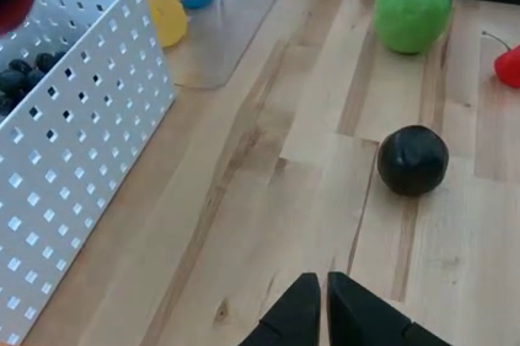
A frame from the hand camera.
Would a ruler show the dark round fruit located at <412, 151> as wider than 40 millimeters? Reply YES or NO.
YES
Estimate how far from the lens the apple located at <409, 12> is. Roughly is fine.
402 millimeters
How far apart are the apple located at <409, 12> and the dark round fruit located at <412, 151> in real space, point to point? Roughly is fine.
183 millimeters
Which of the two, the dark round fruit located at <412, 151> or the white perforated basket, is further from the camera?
the dark round fruit
